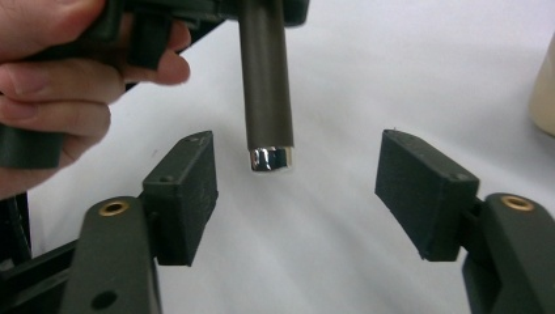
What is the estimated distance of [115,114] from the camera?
0.349m

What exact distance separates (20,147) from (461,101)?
263 mm

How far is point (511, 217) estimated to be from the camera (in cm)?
6.4

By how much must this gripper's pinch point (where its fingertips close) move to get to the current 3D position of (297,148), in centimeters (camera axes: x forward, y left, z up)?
(9.6, -0.6, 1.3)

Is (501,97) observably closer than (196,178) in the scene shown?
No

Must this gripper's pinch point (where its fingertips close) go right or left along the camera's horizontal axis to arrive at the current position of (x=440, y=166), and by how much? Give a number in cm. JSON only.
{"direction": "right", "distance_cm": 3.6}

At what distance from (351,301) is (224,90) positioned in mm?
225

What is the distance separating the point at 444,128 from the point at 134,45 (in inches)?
7.49

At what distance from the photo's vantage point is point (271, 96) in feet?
0.379

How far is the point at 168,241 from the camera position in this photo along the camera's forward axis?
0.074 meters

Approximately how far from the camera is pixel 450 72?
202 millimetres

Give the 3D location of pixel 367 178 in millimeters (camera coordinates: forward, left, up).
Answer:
(173, -55, -13)

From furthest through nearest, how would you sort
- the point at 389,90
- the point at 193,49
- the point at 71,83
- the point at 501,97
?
the point at 193,49 > the point at 389,90 > the point at 501,97 > the point at 71,83

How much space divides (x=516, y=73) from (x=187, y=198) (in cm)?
21.7

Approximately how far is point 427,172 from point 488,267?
0.026 meters

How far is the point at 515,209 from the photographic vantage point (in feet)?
0.217

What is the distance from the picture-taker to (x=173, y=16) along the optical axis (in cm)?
16.1

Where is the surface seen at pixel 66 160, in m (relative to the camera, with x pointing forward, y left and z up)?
(0.181, 0.135, -0.002)

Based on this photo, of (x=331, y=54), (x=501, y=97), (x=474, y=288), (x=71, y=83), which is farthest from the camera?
(x=331, y=54)

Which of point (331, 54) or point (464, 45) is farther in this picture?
point (331, 54)

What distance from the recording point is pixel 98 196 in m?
0.259

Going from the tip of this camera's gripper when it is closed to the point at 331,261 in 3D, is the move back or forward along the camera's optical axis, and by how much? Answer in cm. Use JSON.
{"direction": "forward", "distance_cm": 3.9}

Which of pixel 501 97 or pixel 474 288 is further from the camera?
pixel 501 97

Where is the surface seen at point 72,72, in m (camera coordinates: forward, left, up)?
(0.146, 0.106, 0.044)

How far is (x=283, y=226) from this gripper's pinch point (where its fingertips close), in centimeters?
7.2

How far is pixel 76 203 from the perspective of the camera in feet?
0.870

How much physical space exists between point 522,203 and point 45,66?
0.196m
